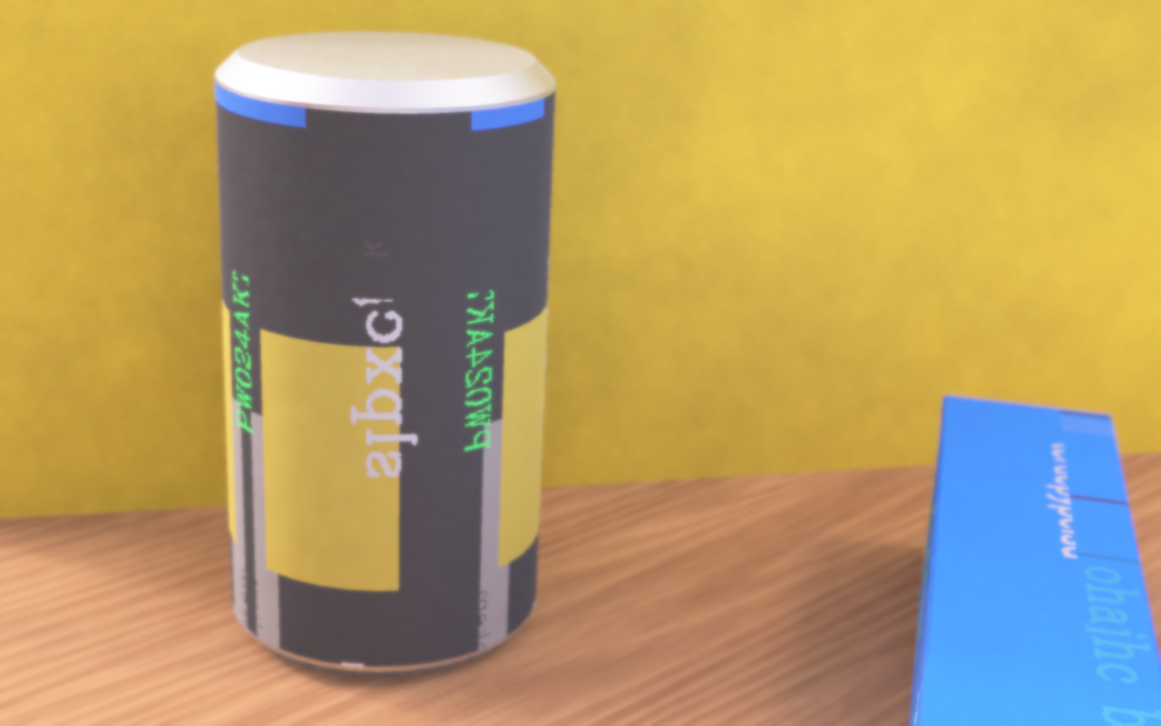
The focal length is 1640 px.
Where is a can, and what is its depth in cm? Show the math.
Position in the image: (384, 343)
Opposite edges: (385, 32), (385, 677)
Span in pixels = 677 − 32 = 645 px
Actual span ≈ 13.2 cm
Depth = focal length × actual span ÷ span in pixels = 1640 × 13.2 ÷ 645 = 33.6 cm
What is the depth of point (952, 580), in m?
0.296
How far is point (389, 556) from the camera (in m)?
0.320
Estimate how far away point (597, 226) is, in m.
0.406
